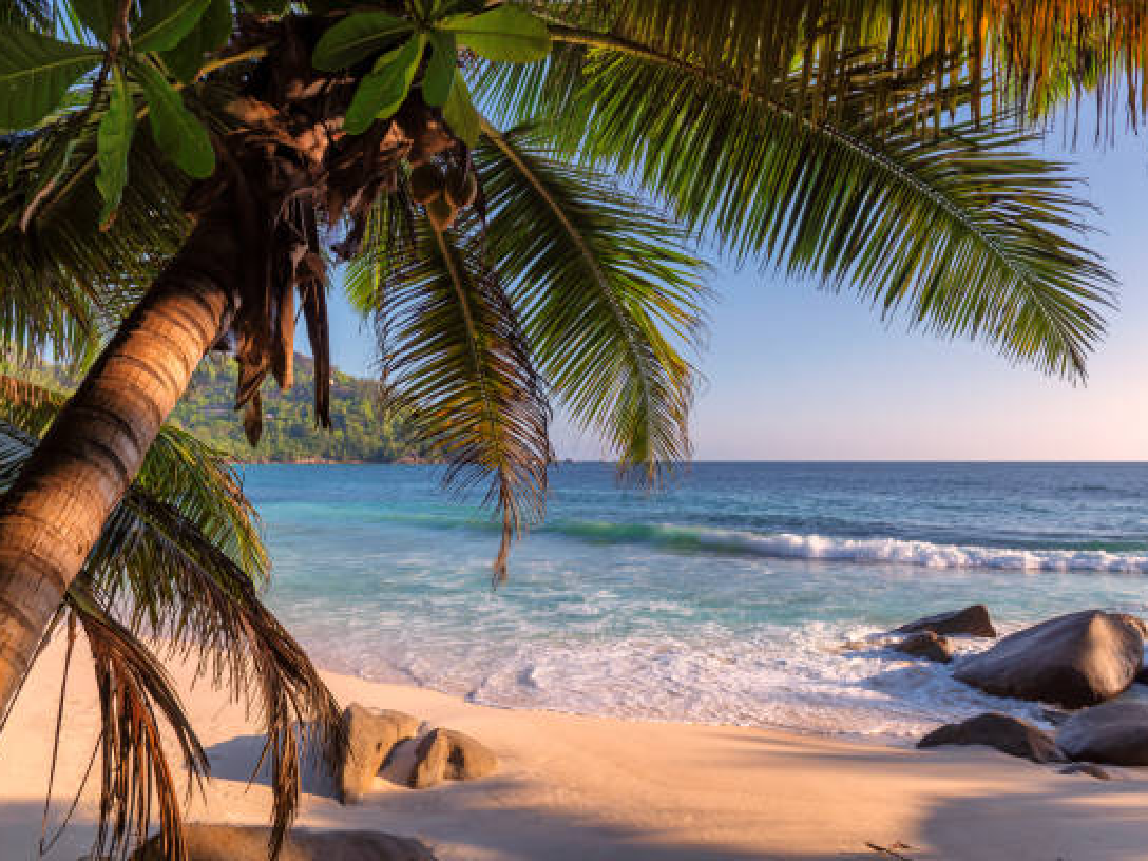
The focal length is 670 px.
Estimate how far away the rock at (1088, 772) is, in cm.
490.2
